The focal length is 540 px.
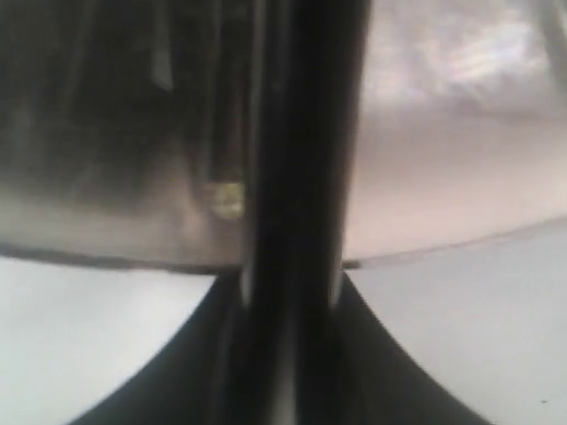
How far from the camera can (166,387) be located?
0.076 m

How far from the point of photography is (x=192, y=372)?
8.0cm

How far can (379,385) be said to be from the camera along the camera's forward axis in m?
0.078

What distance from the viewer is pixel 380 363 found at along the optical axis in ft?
0.273

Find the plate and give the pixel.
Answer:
(463, 175)

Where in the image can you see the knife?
(295, 175)

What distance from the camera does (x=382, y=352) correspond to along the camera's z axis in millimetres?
87

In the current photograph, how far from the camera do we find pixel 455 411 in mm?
71
